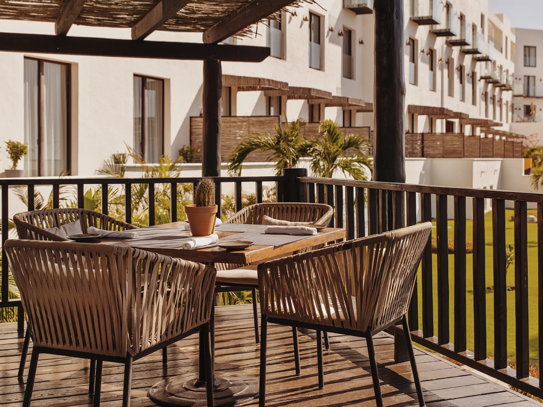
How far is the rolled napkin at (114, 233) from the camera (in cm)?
323.0
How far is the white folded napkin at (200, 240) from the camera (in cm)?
292.1
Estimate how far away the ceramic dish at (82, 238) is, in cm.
314.5
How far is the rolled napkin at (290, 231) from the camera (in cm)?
336.1
